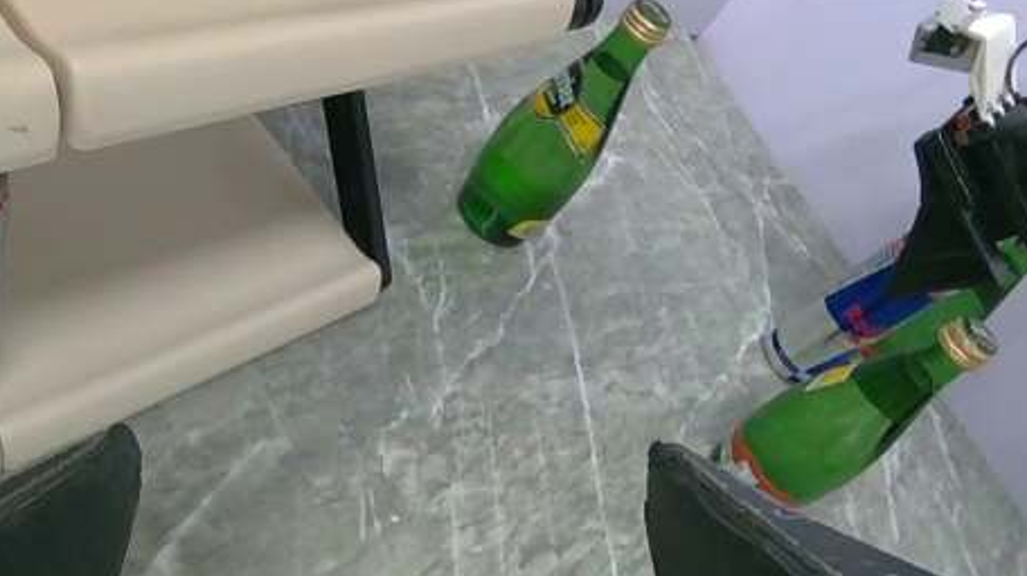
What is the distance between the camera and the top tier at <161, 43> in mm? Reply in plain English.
Close to 238 mm.
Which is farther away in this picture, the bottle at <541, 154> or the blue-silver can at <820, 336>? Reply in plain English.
The blue-silver can is more distant.
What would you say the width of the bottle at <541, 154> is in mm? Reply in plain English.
Somewhere near 55 mm.
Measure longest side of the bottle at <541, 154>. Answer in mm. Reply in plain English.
Maybe 188 mm.
